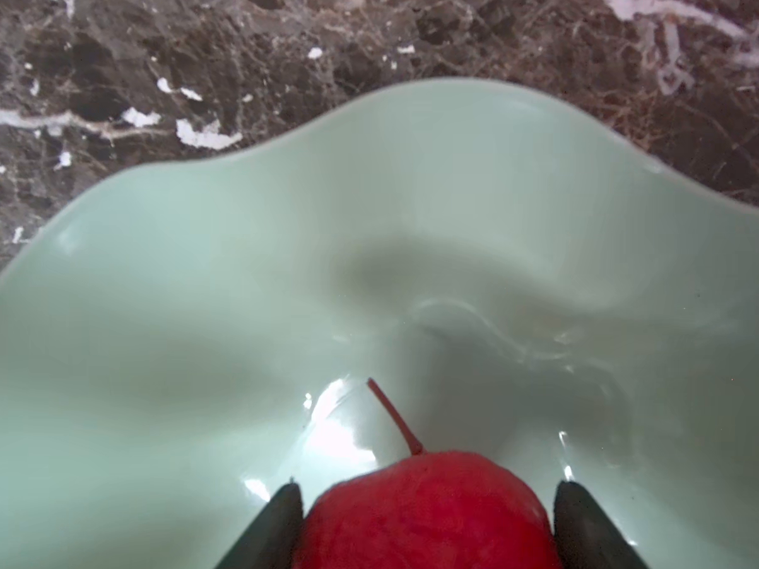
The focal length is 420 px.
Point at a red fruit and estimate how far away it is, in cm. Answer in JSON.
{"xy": [426, 544], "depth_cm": 6.9}
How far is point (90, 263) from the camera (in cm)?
8.3
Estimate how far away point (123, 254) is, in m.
0.084
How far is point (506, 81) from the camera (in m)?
0.136
